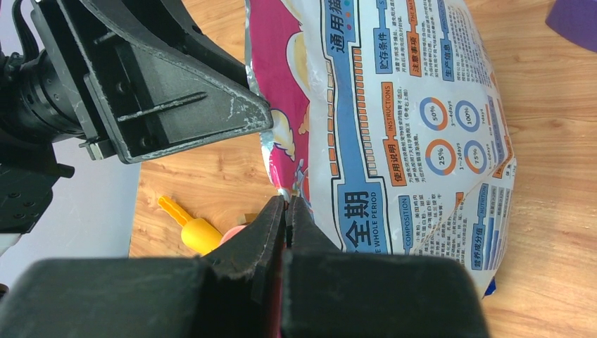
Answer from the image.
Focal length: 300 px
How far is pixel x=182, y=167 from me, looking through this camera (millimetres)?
Its depth is about 692mm.

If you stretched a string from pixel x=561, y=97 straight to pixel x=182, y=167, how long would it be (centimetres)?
My estimate is 66.2cm.

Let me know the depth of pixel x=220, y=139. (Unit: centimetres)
About 15.3cm.

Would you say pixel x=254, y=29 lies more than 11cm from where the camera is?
yes

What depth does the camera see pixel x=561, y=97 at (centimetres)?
It's roughly 31.1cm from the lens.

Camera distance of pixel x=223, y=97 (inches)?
Somewhere near 5.7in.

